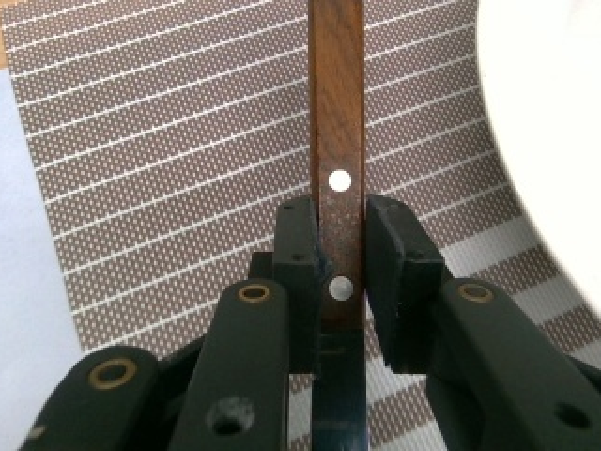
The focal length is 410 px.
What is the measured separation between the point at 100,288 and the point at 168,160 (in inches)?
1.86

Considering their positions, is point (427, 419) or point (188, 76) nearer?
point (427, 419)

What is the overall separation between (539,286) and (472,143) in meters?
0.054

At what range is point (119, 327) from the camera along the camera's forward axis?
0.409 ft

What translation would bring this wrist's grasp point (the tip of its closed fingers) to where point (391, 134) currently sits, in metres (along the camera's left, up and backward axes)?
(-0.023, 0.035, -0.035)

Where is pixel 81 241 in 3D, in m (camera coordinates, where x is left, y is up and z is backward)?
(0.071, -0.005, -0.131)

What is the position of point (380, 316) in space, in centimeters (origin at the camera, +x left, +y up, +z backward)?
(-1.7, -1.9, -8.7)

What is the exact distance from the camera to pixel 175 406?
63mm

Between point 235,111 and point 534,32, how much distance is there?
99 mm

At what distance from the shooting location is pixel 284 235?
0.084m

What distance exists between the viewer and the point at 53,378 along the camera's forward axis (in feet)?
0.393

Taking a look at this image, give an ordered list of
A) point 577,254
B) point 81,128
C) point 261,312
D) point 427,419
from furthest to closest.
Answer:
1. point 81,128
2. point 427,419
3. point 577,254
4. point 261,312

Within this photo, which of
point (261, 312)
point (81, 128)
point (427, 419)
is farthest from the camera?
point (81, 128)

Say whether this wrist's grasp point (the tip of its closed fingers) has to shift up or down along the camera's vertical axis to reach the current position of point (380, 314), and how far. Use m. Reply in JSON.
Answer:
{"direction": "down", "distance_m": 0.017}

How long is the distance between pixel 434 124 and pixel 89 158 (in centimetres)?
12.3

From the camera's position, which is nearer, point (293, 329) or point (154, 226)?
point (293, 329)

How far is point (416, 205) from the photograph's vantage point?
0.139 m

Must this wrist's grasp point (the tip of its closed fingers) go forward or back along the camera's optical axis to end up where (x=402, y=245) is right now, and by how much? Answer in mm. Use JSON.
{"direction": "back", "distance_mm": 33}

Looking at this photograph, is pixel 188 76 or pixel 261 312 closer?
pixel 261 312

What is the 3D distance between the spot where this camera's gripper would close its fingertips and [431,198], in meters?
0.047

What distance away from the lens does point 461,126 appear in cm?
14.9

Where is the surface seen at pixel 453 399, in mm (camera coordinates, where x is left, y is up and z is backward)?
(-26, -30, -70)

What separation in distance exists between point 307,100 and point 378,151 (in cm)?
3.2

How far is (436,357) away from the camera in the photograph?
3.04 inches

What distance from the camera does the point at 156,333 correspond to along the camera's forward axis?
0.125m

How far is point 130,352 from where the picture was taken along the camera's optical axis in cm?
6.3
